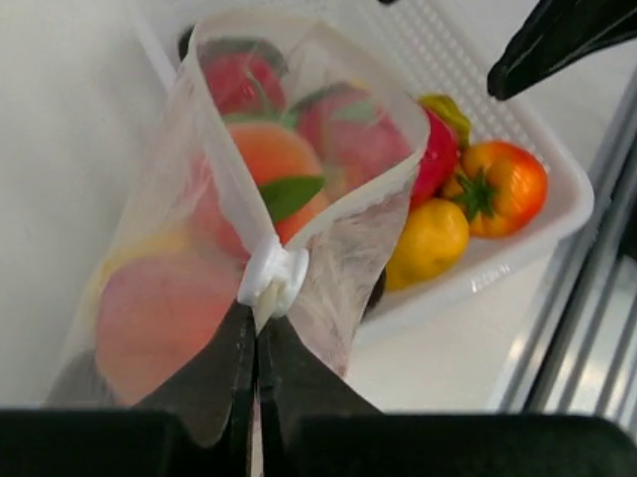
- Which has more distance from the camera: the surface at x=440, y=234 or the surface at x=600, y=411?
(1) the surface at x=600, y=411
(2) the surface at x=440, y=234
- 1
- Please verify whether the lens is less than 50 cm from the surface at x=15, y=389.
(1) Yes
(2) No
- 1
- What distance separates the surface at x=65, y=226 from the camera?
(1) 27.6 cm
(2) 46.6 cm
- 2
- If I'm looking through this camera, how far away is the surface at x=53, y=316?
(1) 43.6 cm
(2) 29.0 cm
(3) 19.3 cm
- 1
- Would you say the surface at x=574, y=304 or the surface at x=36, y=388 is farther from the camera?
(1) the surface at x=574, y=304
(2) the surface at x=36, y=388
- 1
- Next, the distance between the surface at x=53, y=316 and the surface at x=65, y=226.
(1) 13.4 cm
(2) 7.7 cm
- 2
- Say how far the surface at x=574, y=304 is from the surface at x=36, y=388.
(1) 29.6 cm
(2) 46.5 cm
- 2
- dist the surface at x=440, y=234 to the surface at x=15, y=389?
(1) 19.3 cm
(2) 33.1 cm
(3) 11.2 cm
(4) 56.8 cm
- 2
